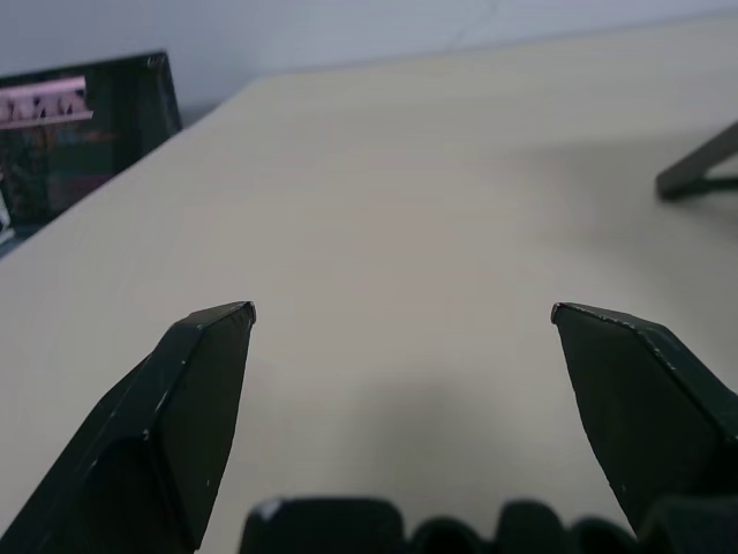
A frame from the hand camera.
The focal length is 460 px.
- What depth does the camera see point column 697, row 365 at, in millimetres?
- Its depth is about 68 mm.
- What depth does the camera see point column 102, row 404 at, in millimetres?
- Its depth is about 63 mm.
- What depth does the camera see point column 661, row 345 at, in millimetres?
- Its depth is about 71 mm.
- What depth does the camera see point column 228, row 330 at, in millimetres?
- Its depth is about 86 mm.
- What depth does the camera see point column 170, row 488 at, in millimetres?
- Its depth is about 63 mm.
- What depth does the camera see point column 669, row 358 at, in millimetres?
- Its depth is about 69 mm.
